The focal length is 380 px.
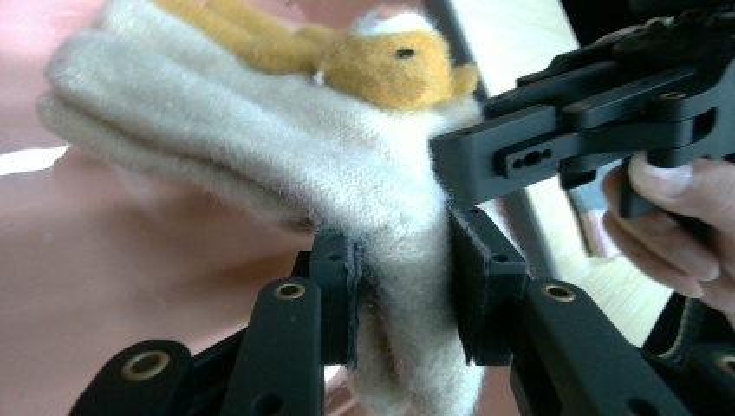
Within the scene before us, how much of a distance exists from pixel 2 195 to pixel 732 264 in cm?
27.7

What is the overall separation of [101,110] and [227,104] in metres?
0.03

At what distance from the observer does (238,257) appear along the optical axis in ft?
0.57

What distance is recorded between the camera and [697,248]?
0.16 m

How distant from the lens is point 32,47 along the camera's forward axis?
5.71 inches

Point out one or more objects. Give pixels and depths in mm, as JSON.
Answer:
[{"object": "mitten", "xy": [286, 163], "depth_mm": 80}]

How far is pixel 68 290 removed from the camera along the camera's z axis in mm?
133

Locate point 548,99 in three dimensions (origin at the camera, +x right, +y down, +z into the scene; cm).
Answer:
(6.9, -4.2, 14.3)

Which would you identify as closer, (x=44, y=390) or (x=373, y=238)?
(x=373, y=238)

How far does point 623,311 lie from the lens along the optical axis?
1.369 feet

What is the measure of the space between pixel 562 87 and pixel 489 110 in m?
0.04

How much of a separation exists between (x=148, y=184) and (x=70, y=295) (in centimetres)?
5.0

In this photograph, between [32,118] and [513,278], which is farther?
[32,118]

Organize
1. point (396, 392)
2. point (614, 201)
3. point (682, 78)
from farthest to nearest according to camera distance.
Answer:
1. point (614, 201)
2. point (682, 78)
3. point (396, 392)

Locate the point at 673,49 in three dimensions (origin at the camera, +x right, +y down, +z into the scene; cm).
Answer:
(10.6, -5.5, 13.0)

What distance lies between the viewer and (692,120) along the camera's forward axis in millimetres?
108

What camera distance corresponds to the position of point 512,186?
0.394ft

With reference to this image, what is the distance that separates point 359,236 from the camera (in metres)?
0.08
